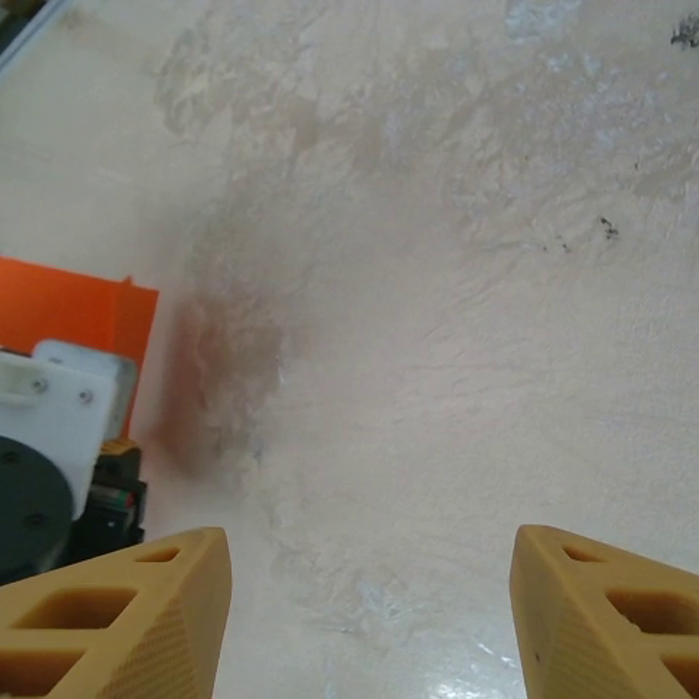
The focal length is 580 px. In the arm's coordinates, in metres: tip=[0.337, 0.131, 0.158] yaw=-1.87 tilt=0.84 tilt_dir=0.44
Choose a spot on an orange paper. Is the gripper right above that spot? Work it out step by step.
Orange paper: at (32, 305)
Going straight down, the gripper lands at: (614, 475)
Offset right in the image ≈ -0.283 m
Offset up in the image ≈ 0.084 m
Image right, in the arm's axes = (cos(yaw), sin(yaw)) = (cos(-1.87), sin(-1.87)) = (-0.295, -0.956)
Image up, in the arm's axes = (-sin(yaw), cos(yaw)) = (0.956, -0.295)
Move = offset right * image right + offset up * image up = -0.283 * (-0.295, -0.956) + 0.084 * (0.956, -0.295) = (0.164, 0.246) m
New position = tip + move = (0.337, 0.131) + (0.164, 0.246) = (0.501, 0.377) m
Distance to move = sqrt(0.164^2 + 0.246^2) = 0.296 m
Lined up (within 0.02 m)? 0.296 >= 0.02, so no
